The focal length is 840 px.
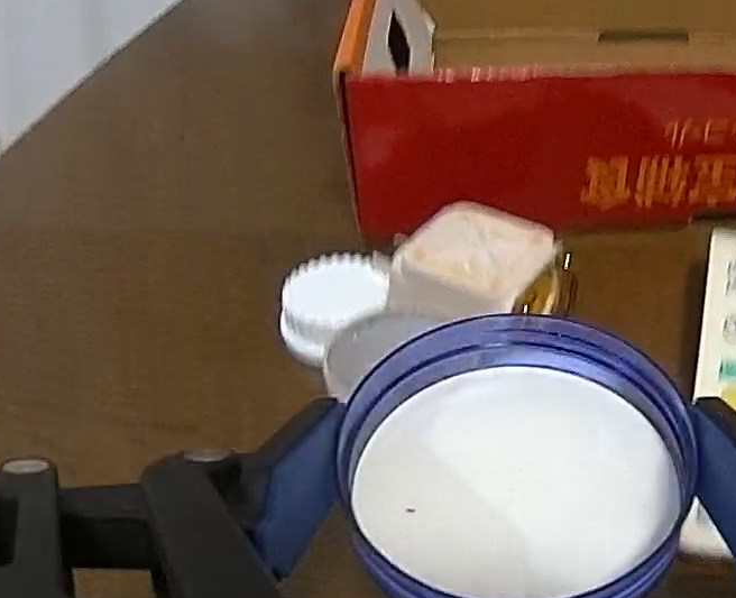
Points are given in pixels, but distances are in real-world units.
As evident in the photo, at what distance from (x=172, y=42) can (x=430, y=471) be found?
491 mm

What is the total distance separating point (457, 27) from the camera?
19.85 inches

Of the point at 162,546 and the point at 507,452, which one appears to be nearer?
the point at 162,546

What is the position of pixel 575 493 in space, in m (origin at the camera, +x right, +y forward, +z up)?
(0.036, 0.143, -0.035)

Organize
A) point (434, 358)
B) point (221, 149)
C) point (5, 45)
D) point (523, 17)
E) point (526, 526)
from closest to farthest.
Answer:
1. point (526, 526)
2. point (434, 358)
3. point (221, 149)
4. point (523, 17)
5. point (5, 45)

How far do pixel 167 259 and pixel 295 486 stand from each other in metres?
0.23

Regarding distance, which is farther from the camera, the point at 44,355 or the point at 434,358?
the point at 44,355

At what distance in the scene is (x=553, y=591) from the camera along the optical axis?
131 mm

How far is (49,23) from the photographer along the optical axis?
84.1cm

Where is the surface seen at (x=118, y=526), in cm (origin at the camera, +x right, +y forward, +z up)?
(-3.2, 10.0, -2.9)

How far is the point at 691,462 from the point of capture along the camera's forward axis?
13.7 cm

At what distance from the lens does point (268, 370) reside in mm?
280

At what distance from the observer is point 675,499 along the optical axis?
0.14 meters

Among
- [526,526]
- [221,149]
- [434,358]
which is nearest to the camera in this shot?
[526,526]

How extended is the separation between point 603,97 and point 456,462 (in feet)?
0.60

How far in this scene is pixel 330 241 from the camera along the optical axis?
33.9cm

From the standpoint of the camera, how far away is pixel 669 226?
32.1 cm

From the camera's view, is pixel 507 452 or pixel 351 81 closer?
pixel 507 452

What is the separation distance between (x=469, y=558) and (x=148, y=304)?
21.0cm

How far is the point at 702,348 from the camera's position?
0.770 ft

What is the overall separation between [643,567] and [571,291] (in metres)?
0.17

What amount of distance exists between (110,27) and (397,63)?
1.815 feet

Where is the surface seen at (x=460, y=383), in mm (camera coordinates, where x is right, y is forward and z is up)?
(18, 164, -17)
